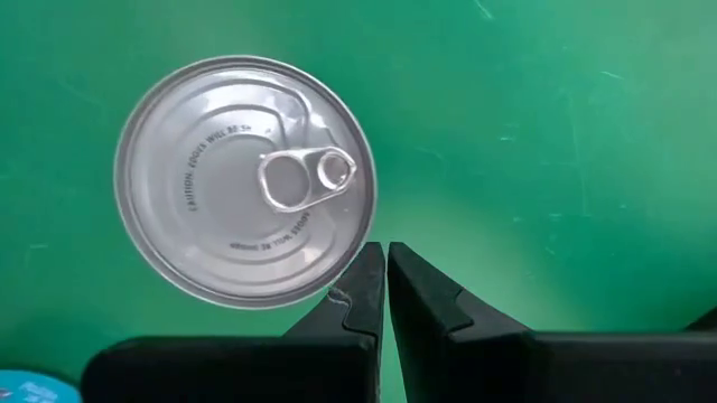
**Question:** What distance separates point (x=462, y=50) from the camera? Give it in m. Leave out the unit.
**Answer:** 0.158

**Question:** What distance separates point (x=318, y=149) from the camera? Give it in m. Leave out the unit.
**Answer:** 0.138

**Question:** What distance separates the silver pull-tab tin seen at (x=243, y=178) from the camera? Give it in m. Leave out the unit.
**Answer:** 0.132

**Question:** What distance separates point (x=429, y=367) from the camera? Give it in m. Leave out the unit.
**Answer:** 0.065

